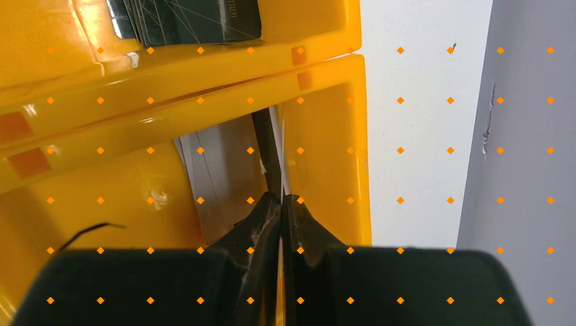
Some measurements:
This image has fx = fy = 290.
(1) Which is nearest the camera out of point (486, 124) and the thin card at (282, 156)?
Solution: thin card at (282, 156)
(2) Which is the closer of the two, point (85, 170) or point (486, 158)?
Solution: point (85, 170)
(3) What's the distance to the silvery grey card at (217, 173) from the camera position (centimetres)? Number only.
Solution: 18.0
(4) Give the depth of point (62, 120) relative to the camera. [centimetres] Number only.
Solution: 7.6
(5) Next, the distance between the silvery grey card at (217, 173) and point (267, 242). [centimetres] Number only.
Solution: 10.6
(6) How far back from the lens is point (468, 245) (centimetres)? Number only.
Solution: 46.8
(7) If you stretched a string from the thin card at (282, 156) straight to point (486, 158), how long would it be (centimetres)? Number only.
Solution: 36.6
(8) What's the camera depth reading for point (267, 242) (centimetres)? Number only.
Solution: 8.1
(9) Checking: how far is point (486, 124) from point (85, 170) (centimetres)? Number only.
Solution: 45.0
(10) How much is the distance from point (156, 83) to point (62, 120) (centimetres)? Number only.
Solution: 2.6
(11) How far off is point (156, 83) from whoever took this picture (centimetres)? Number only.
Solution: 8.7
